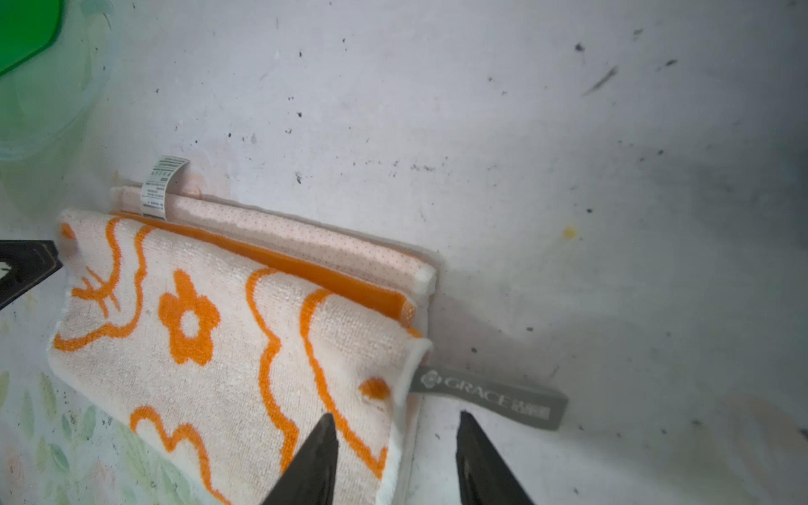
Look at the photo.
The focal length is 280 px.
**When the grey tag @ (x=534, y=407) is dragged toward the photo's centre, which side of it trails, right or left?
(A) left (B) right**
B

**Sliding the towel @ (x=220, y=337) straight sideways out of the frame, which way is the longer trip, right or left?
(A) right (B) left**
A

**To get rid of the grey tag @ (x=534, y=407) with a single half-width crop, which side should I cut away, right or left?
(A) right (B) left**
A

